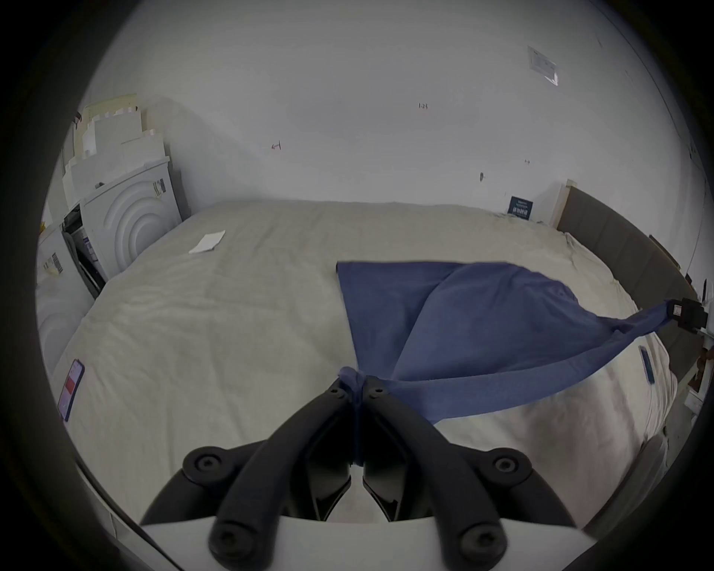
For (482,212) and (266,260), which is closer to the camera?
(266,260)

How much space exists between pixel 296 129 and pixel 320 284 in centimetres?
77.7

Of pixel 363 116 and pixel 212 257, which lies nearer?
pixel 212 257

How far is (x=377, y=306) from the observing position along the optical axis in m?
0.364

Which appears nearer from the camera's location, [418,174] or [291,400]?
[291,400]

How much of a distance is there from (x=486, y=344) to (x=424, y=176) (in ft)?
2.698

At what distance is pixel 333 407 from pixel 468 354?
28.4cm

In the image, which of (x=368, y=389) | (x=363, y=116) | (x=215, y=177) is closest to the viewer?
(x=368, y=389)

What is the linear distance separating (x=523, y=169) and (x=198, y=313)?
4.624 feet

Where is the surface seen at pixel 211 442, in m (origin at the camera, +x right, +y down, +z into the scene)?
(-0.186, 0.200, 0.175)

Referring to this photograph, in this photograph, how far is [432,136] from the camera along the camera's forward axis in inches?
28.91

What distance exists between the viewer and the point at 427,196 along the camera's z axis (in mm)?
915

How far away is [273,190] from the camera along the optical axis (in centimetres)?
91.2

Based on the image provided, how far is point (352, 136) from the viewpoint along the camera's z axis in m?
0.759

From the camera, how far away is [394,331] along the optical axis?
322 mm

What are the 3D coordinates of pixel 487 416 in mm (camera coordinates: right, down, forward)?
(180, 180, 219)

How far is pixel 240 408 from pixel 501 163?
1.277 metres

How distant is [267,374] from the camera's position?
0.863 ft

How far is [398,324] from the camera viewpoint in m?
0.332

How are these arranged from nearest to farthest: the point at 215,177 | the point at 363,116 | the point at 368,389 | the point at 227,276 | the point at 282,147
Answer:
the point at 368,389 → the point at 227,276 → the point at 363,116 → the point at 282,147 → the point at 215,177

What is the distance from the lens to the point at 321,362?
28.5cm

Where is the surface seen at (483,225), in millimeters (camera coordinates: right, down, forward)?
(506, -241, 726)

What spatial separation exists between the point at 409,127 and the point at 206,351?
1.015m
